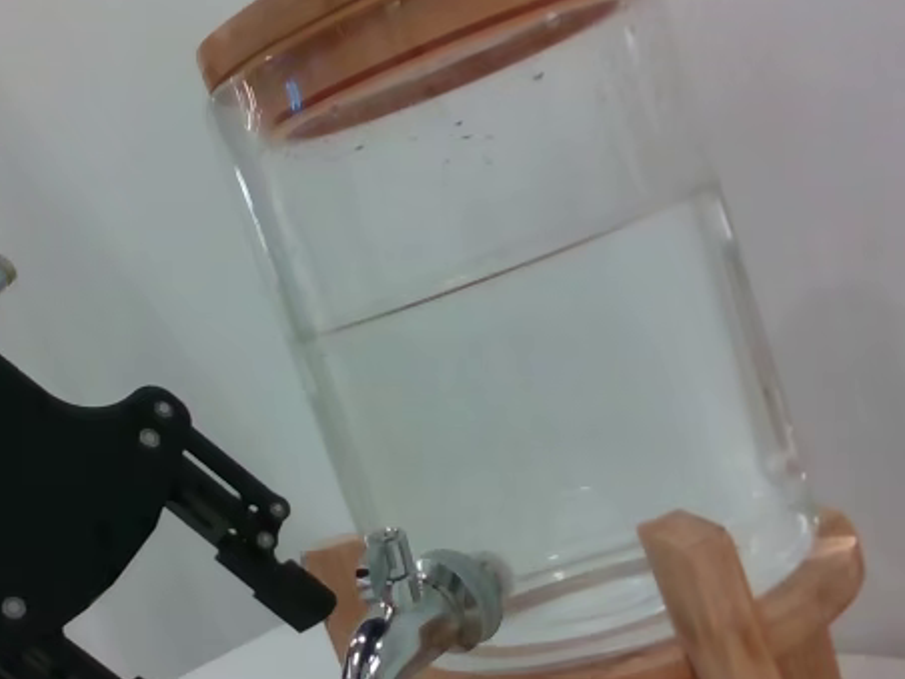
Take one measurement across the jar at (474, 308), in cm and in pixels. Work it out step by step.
Real size ~ 14.5 cm
Opposite edges: (300, 364), (731, 228)
Apparent size = sqrt((731 - 300)**2 + (364 - 228)**2) = 452 px
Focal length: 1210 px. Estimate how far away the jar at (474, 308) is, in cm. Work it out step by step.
Distance = focal length * real size / apparent size = 1210 * 14.5 / 452 = 38.8 cm
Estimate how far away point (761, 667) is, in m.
0.35
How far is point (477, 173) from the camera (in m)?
0.36
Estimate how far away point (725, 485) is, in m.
0.38
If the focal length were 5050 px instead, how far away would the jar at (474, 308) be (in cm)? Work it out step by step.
Distance = focal length * real size / apparent size = 5050 * 14.5 / 452 = 162.0 cm
